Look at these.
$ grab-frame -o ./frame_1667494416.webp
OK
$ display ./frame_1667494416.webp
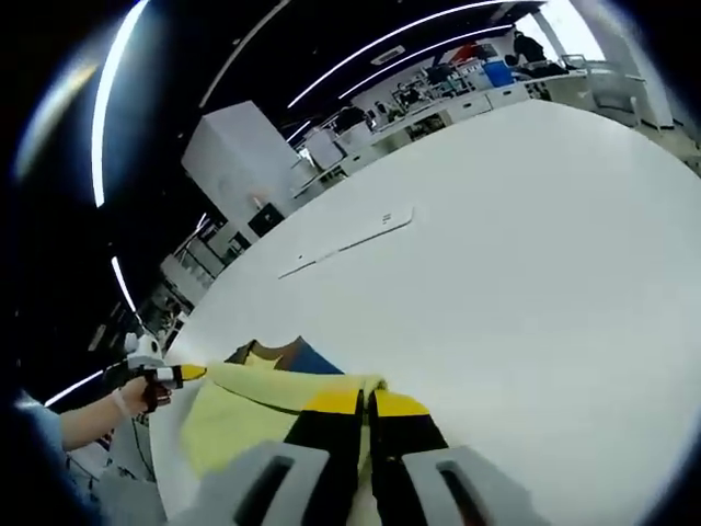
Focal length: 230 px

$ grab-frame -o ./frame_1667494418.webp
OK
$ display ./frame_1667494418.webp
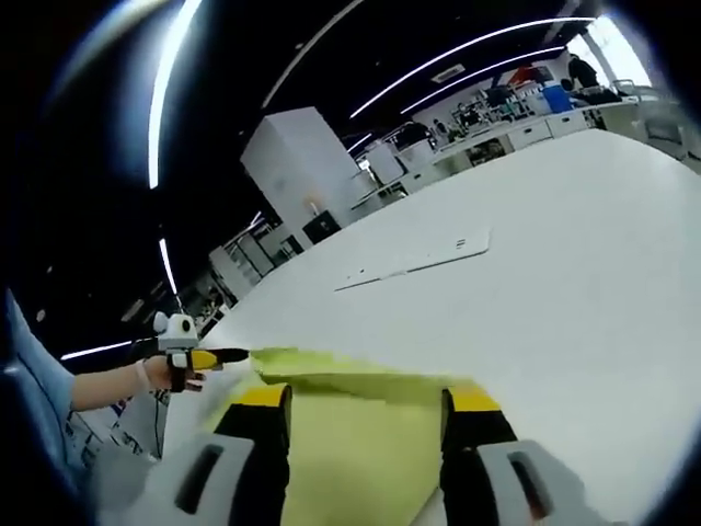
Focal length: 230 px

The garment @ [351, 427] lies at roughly 0.15 meters from the camera.
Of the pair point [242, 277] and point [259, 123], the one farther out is point [242, 277].
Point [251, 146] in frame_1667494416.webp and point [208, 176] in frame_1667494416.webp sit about 0.75 meters from each other.
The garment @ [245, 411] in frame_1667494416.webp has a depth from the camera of 0.18 meters.
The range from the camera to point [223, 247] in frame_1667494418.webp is 5.37 meters.
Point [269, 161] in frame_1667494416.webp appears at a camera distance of 2.51 meters.
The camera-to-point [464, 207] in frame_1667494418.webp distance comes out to 0.41 meters.
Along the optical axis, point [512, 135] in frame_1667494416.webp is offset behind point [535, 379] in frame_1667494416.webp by 0.22 meters.
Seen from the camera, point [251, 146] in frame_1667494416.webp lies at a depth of 2.32 meters.
